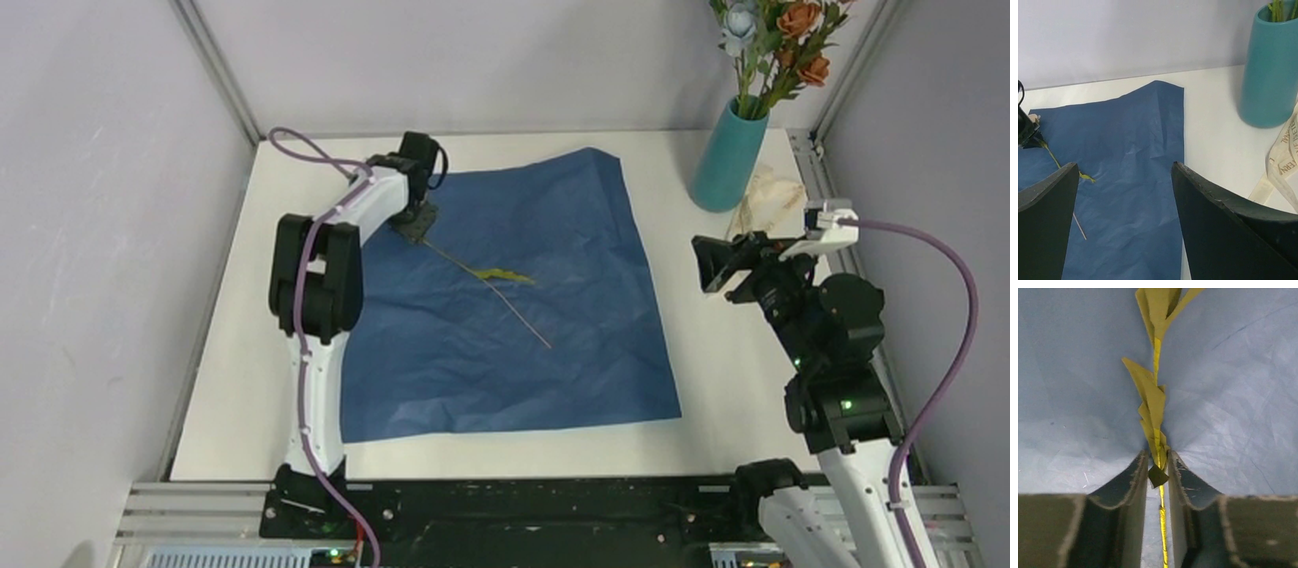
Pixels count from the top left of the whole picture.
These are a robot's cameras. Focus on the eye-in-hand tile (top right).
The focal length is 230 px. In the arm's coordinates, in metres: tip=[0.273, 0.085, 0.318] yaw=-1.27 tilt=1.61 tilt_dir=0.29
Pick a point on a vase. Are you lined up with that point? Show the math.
Vase: pixel (1275, 64)
Where the gripper would land if lowered straight down: (1189, 268)
Offset right in the picture ≈ 0.201 m
Offset up in the picture ≈ 0.241 m
Picture right, in the arm's axes = (cos(yaw), sin(yaw)) = (cos(-1.27), sin(-1.27)) = (0.296, -0.955)
Picture up, in the arm's axes = (-sin(yaw), cos(yaw)) = (0.955, 0.296)
Move = offset right × picture right + offset up × picture up = 0.201 × (0.296, -0.955) + 0.241 × (0.955, 0.296) = (0.290, -0.121) m
Goal = tip + move = (0.273, 0.085) + (0.290, -0.121) = (0.563, -0.036) m
Length of the move = √(0.290² + (-0.121)²) = 0.314 m
Lined up (within 0.02 m)? 0.314 ≥ 0.02, so no
